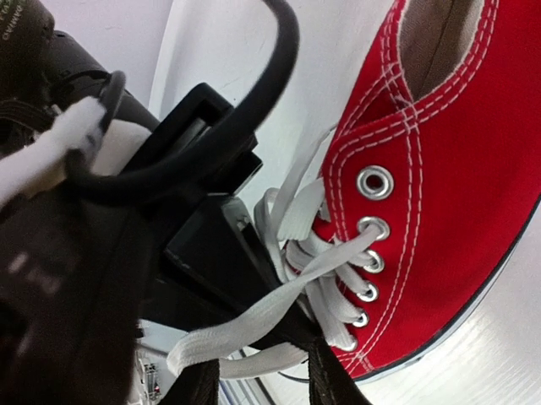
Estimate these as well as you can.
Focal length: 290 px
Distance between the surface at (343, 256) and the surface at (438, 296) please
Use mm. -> 36 mm
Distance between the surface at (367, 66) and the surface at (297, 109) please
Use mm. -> 118 mm
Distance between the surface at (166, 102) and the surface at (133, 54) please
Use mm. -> 173 mm
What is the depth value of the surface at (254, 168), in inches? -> 5.3 in
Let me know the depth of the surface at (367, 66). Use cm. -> 7.3 cm
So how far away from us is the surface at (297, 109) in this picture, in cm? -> 18.8 cm
